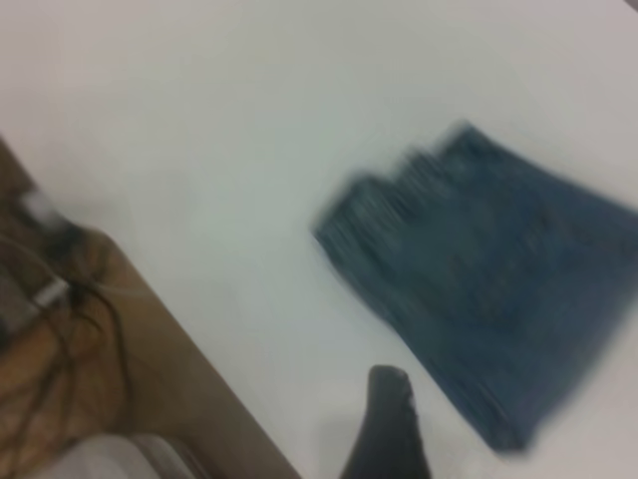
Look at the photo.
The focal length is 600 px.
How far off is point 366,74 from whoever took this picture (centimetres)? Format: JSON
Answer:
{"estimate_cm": 63.7}
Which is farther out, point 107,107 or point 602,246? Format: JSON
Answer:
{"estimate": "point 107,107"}
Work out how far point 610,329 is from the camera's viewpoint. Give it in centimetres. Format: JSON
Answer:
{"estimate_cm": 53.5}
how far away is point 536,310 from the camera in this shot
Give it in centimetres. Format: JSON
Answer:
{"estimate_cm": 54.3}
